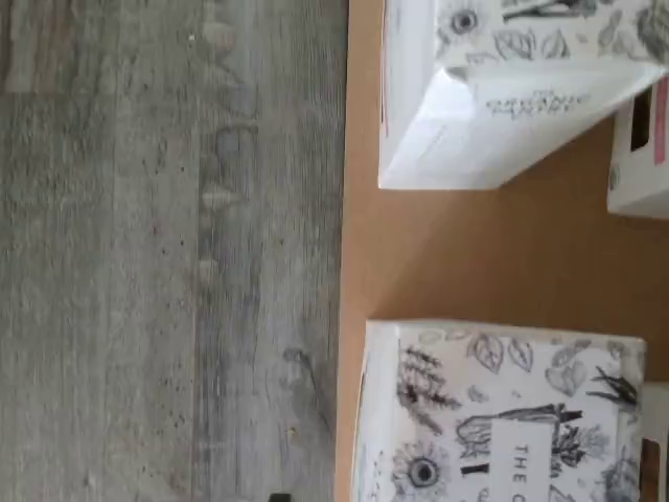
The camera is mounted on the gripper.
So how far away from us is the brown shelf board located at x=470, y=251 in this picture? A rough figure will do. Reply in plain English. The brown shelf board located at x=470, y=251 lies at roughly 0.34 m from the camera.
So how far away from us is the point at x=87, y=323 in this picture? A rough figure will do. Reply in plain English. The point at x=87, y=323 lies at roughly 0.40 m from the camera.
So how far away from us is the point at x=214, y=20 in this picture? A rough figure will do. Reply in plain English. The point at x=214, y=20 lies at roughly 0.42 m from the camera.
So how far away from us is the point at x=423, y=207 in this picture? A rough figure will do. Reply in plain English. The point at x=423, y=207 lies at roughly 0.35 m from the camera.
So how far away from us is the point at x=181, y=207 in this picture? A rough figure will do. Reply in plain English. The point at x=181, y=207 lies at roughly 0.41 m from the camera.
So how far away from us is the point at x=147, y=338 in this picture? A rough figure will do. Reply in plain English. The point at x=147, y=338 lies at roughly 0.41 m from the camera.
